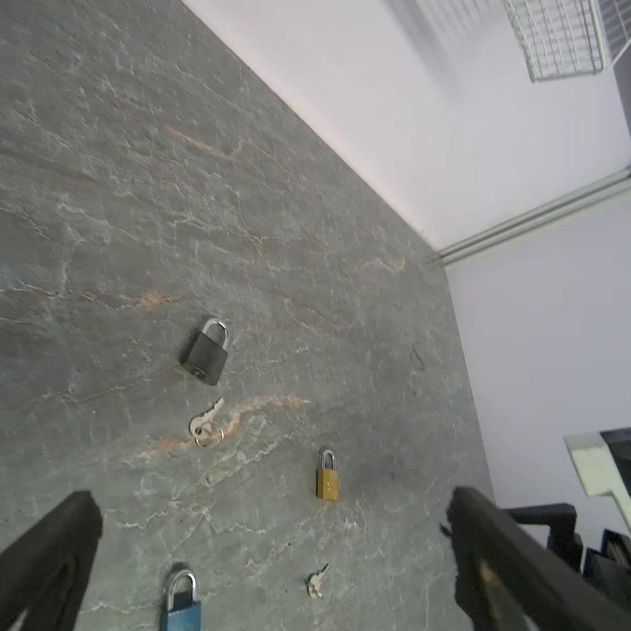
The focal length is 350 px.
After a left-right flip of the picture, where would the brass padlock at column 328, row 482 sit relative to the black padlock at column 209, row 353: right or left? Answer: Left.
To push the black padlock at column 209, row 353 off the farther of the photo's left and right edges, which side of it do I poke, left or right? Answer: Left.
